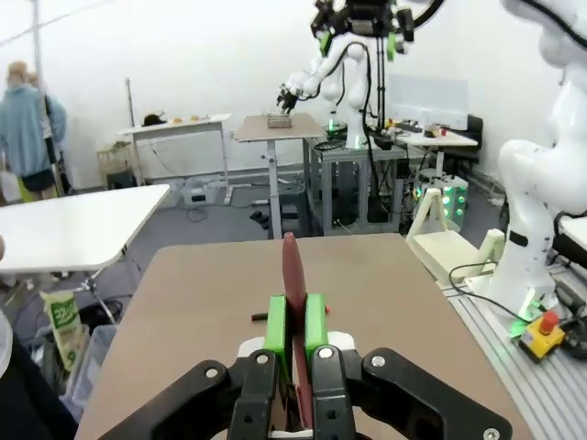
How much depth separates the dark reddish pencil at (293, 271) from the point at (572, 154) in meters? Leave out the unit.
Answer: 0.34
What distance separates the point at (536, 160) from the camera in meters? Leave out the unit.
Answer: 0.55
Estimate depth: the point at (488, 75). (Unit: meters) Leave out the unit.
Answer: 3.09
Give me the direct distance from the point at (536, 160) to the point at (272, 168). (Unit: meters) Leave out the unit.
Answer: 1.98
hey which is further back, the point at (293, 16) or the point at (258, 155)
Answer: point at (258, 155)
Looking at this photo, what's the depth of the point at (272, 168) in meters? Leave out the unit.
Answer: 2.39
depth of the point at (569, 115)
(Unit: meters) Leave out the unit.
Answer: 0.49
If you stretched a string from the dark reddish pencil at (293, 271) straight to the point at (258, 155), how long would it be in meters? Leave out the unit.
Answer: 4.28
